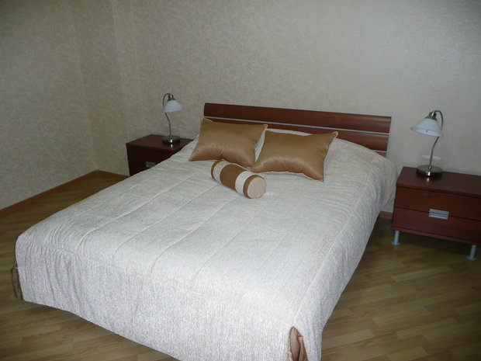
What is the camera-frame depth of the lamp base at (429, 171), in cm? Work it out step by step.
Edges: (416, 169), (442, 172)
Actual size across the line of sight ~ 20.3 cm
Apparent size = sqrt((442 - 416)**2 + (172 - 169)**2) = 26 px
Focal length ~ 390 px
Depth = focal length * actual size / apparent size = 390 * 20.3 / 26 = 304.5 cm
